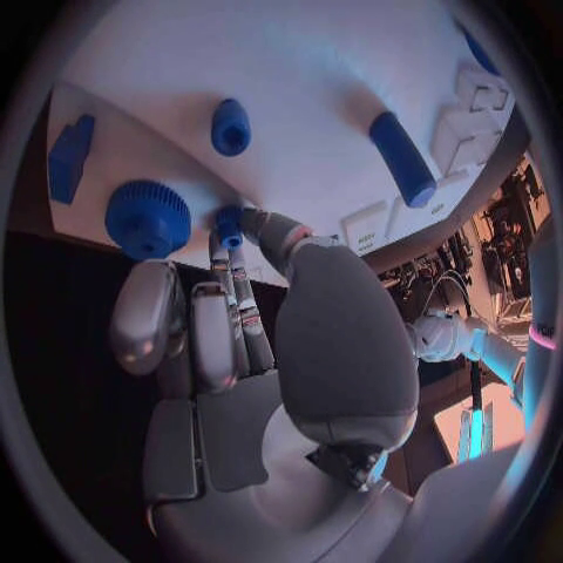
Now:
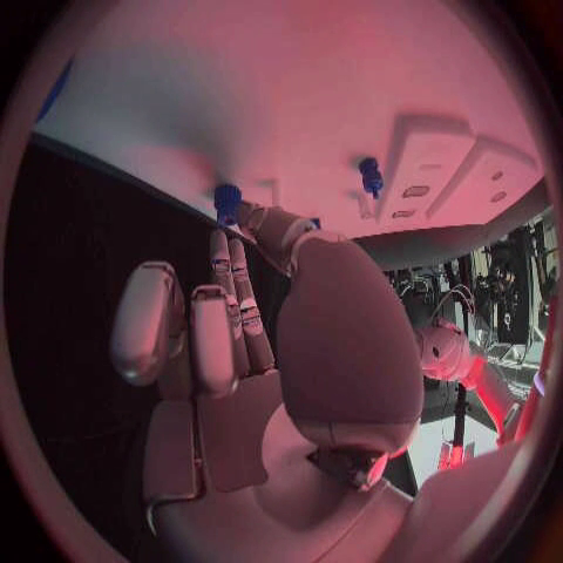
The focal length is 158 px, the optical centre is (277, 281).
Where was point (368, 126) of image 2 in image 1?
[325, 228]
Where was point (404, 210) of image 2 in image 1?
[365, 245]
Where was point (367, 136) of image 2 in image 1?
[326, 231]
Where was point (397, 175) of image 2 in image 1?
[349, 238]
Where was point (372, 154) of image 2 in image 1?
[332, 234]
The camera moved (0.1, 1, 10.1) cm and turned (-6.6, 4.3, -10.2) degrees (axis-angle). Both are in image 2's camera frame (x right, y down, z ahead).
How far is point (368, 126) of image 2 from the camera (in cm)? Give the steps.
In image 1: (325, 228)
Lens distortion: too large to triangulate
Estimated depth: about 5.9 cm
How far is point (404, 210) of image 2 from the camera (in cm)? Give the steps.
In image 1: (365, 245)
Lens distortion: too large to triangulate
Estimated depth: about 11.9 cm
